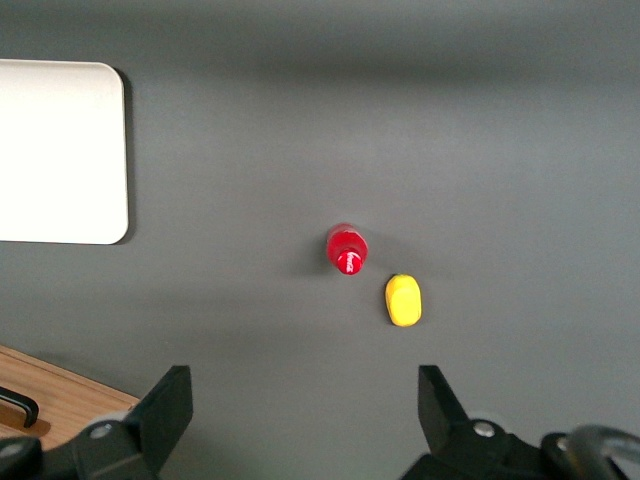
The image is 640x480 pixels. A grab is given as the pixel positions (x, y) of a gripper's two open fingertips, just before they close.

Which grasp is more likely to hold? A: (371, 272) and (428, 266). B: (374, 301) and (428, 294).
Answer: B

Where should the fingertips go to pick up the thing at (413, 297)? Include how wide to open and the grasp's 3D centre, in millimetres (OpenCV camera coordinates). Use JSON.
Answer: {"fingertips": [[378, 298], [423, 296]], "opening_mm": 70, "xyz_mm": [117, 88, 594]}

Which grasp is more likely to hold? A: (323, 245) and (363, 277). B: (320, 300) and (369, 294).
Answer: A

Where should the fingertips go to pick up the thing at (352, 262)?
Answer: [[327, 274], [371, 239]]

